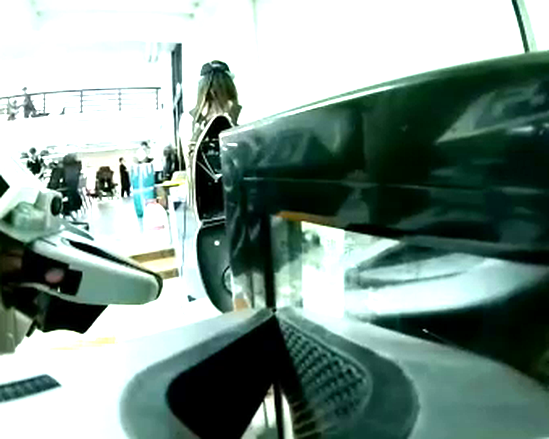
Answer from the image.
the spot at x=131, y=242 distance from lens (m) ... 2.4
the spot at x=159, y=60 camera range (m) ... 5.3
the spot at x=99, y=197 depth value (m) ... 5.3
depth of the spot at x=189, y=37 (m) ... 2.4
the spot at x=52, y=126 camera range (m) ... 4.7
